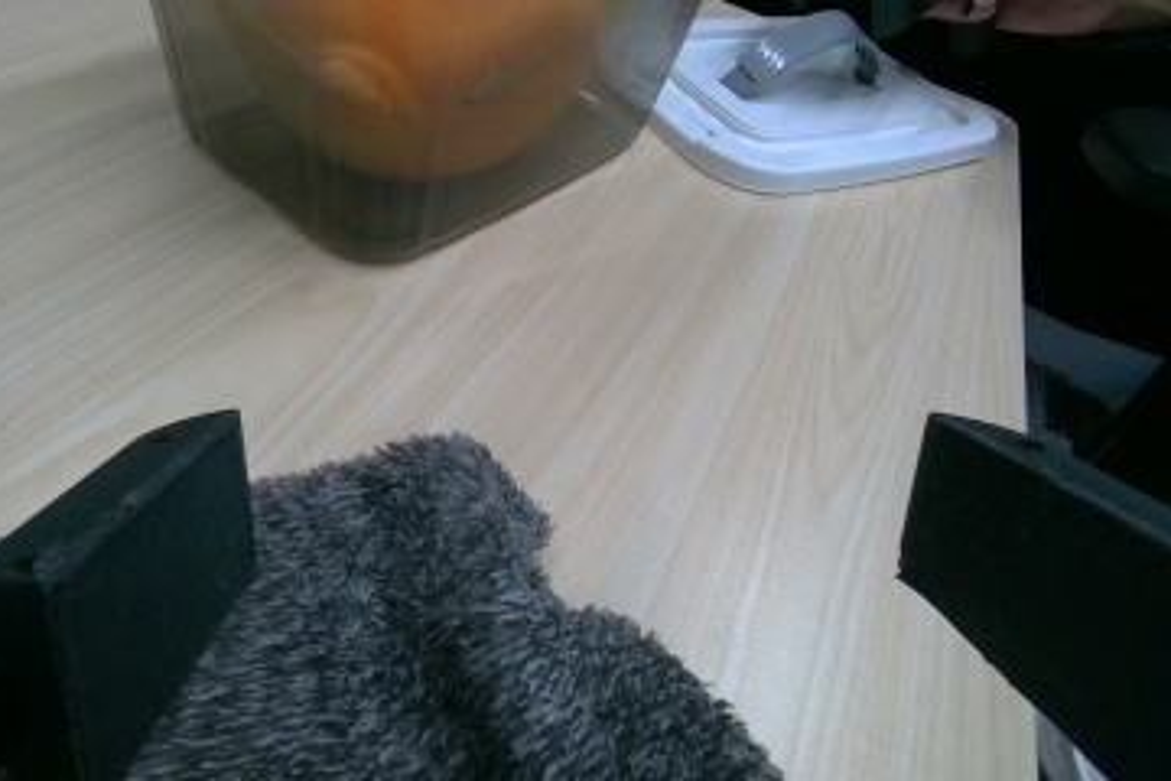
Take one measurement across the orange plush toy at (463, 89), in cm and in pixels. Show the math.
Actual span ≈ 11.4 cm
Endpoints: (261, 89), (574, 89)
Apparent span = 574 - 261 = 313 px
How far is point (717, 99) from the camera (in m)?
0.38
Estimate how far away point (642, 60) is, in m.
0.30
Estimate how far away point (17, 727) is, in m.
0.06
